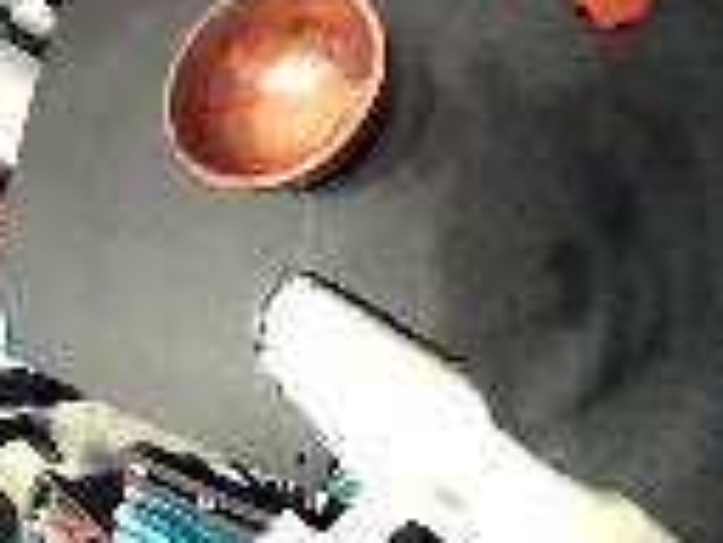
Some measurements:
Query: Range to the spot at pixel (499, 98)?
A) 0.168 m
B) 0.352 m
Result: B)
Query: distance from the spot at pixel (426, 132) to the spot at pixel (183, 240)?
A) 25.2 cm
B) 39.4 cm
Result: A)
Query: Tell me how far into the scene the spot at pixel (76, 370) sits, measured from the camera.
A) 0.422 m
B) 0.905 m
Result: A)
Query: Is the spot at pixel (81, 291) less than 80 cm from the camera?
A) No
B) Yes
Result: B)
